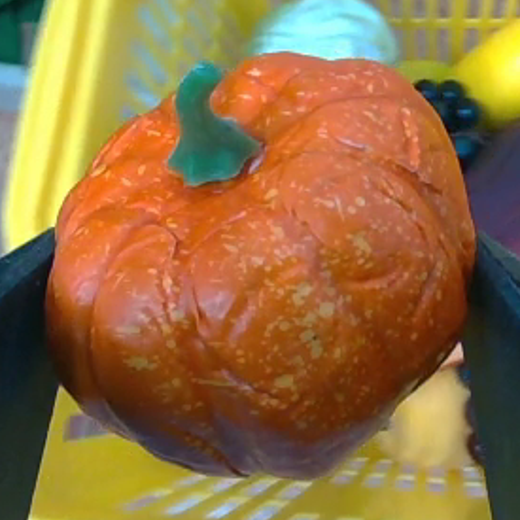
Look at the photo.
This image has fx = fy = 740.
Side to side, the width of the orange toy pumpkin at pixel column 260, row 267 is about 6.8 centimetres.
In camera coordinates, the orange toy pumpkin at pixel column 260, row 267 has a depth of 10.6 centimetres.
